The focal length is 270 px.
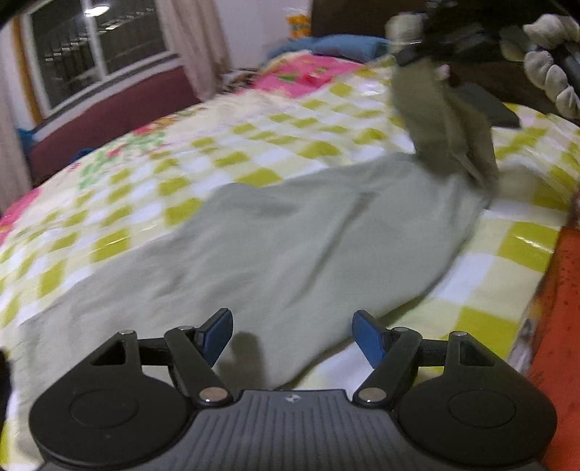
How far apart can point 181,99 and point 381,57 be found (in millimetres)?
1657

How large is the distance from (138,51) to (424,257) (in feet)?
8.44

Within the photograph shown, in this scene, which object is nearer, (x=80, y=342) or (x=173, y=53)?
(x=80, y=342)

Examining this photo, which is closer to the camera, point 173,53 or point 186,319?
point 186,319

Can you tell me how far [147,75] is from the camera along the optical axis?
1591mm

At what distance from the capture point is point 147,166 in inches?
20.48

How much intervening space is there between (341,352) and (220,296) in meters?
0.09

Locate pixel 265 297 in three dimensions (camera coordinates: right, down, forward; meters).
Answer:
(-0.019, 0.035, 0.192)

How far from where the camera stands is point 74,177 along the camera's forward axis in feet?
2.29

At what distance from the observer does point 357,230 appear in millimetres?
239

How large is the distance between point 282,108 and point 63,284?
0.71 m

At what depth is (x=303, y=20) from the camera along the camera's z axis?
1214 mm

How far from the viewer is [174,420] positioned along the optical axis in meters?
0.05

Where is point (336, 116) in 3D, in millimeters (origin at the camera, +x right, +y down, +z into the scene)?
(106, -316, 576)

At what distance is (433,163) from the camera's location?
297 millimetres

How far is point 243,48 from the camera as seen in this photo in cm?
182.1

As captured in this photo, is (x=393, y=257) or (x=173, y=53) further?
(x=173, y=53)

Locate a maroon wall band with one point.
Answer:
(109, 116)
